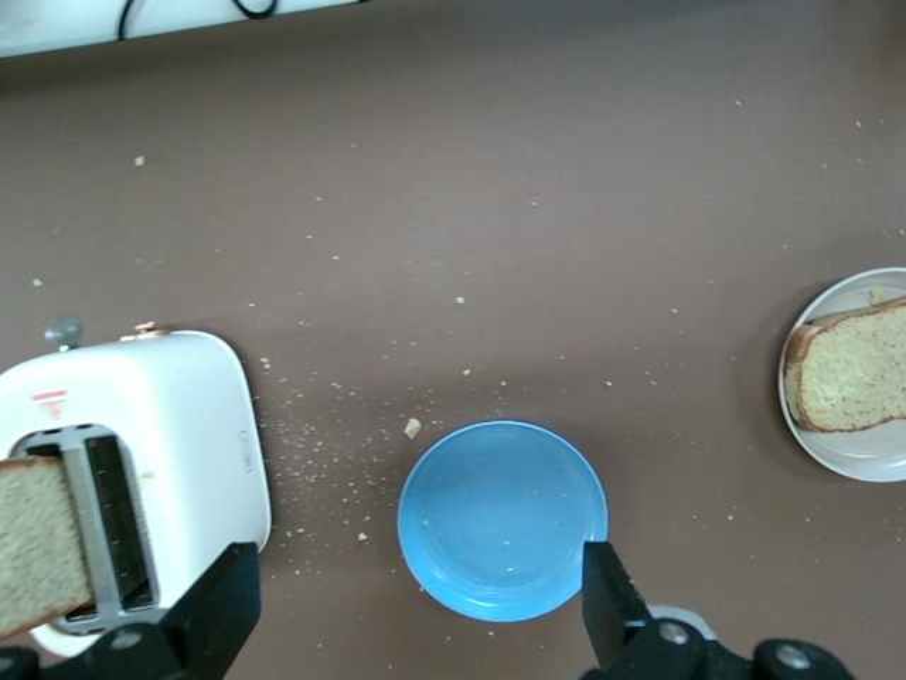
Euclidean distance, fingertips → the toaster at pixel 146,414 in centimetres?
Answer: About 29.6 centimetres.
The blue plate at pixel 501,503: how far in front of the fingers, along the direction the hand points in centimetres?
Answer: About 36.0 centimetres.
How far apart sideways are the gripper tips and the blue plate at pixel 501,503, and in what direction in centimetres?
Answer: 5.2 centimetres to the right.
